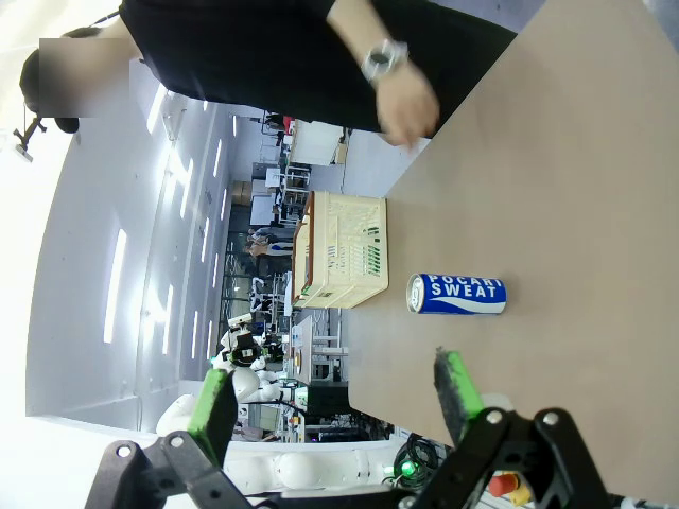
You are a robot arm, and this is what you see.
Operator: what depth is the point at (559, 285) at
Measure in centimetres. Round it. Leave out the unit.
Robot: 40
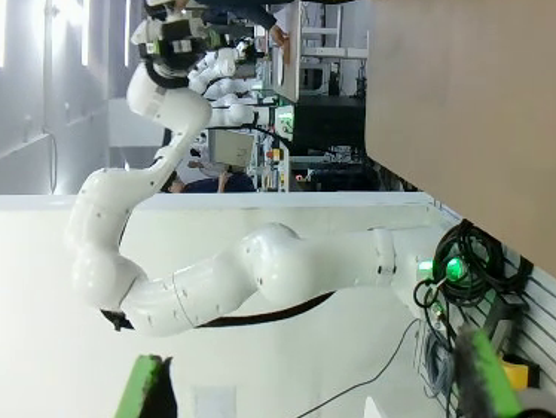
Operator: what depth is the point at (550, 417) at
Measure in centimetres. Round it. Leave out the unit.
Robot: 9
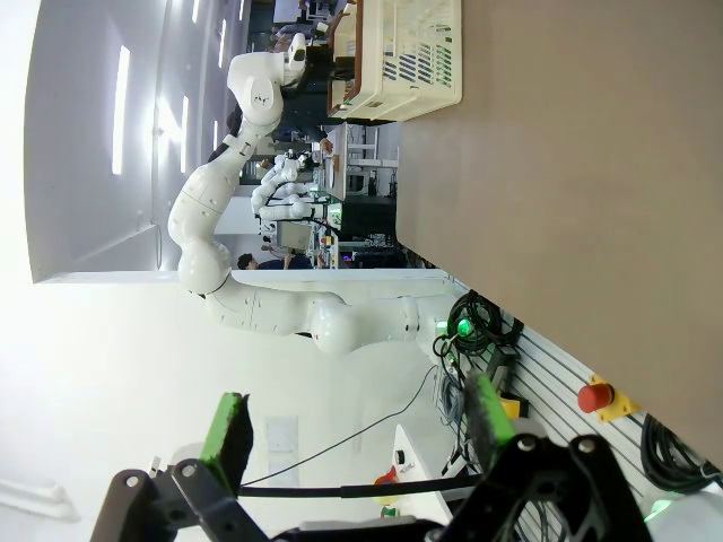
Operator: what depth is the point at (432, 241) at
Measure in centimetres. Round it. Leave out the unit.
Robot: 89
